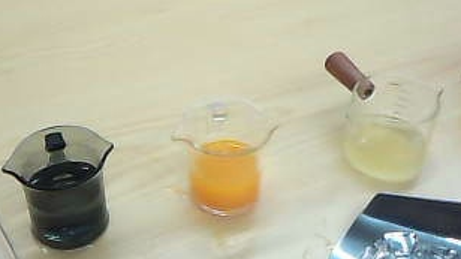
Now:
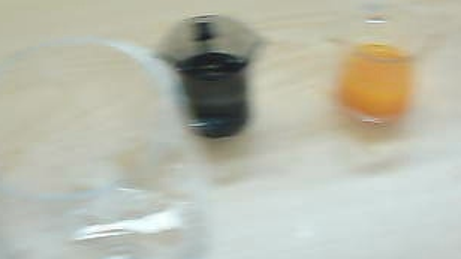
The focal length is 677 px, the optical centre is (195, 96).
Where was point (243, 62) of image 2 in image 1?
[91, 169]
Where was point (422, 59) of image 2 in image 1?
[267, 150]
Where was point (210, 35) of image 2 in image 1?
[58, 145]
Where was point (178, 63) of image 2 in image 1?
[25, 176]
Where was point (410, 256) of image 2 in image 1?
out of view
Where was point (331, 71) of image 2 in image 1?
[184, 169]
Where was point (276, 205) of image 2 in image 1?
out of view
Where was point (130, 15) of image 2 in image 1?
out of view
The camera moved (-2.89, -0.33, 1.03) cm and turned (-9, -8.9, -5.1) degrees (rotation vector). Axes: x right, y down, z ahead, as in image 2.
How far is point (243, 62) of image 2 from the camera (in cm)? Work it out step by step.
Same point in image 1: (91, 169)
Lens distortion: small
With the camera's turn undone = (91, 169) rotated by (9, 8.9, 5.1) degrees = (196, 57)
Parallax in x = 196 - 243 = -47 px
Pixels from centre = 196 - 195 = 1 px
Depth = (focal length * move right - pixels from centre * move ahead) / parallax = (677 * (-2.89) - 1 * 1.03) / (-47) = (-1956.53 - 1.03) / (-47) = -1957.56 / (-47) = 41.7 cm
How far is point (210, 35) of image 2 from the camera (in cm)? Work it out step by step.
Same point in image 1: (58, 145)
Lens distortion: small
With the camera's turn undone = (58, 145) rotated by (9, 8.9, 5.1) degrees = (166, 31)
Parallax in x = 166 - 210 = -44 px
Pixels from centre = 166 - 195 = -29 px
Depth = (focal length * move right - pixels from centre * move ahead) / parallax = (677 * (-2.89) - (-29) * 1.03) / (-44) = (-1956.53 - (-29.87)) / (-44) = -1926.66 / (-44) = 43.8 cm
